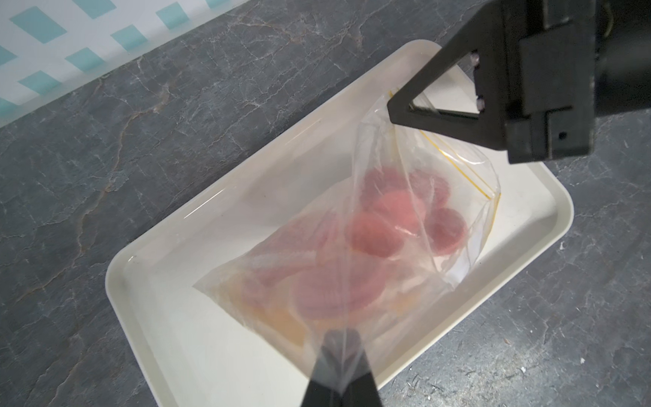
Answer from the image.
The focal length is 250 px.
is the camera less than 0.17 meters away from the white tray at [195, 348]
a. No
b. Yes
a.
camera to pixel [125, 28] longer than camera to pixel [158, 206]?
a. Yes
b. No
a.
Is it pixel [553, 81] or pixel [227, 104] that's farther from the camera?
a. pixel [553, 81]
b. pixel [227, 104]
b.
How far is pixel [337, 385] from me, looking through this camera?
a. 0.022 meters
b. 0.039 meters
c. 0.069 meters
c.
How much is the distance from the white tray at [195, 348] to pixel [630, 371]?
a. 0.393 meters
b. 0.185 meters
a.
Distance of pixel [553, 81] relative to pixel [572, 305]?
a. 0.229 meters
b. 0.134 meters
a.
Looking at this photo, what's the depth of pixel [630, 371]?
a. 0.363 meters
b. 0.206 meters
b.
